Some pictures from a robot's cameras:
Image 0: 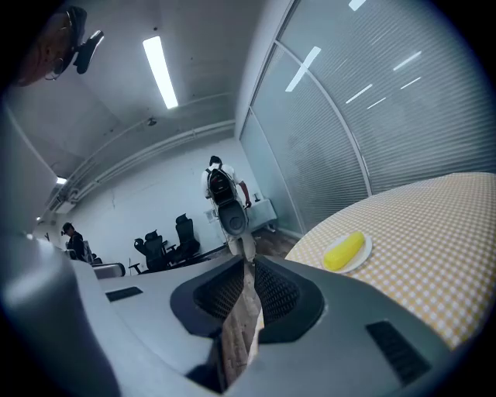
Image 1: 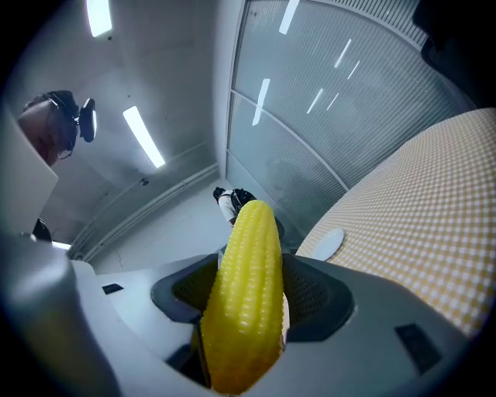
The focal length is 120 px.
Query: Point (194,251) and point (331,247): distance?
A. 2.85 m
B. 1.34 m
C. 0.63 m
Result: A. 2.85 m
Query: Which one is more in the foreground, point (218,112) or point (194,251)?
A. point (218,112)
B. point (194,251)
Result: A. point (218,112)
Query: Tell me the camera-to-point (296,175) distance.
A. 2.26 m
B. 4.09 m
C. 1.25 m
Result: C. 1.25 m
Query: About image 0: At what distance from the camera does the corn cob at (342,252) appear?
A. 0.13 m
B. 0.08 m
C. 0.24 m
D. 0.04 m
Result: C. 0.24 m
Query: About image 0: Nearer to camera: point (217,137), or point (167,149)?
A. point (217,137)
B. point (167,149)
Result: B. point (167,149)
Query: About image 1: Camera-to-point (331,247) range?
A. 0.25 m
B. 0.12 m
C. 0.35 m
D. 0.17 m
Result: C. 0.35 m
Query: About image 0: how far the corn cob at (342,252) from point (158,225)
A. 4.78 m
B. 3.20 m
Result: B. 3.20 m
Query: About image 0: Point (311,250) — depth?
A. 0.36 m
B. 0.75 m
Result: A. 0.36 m
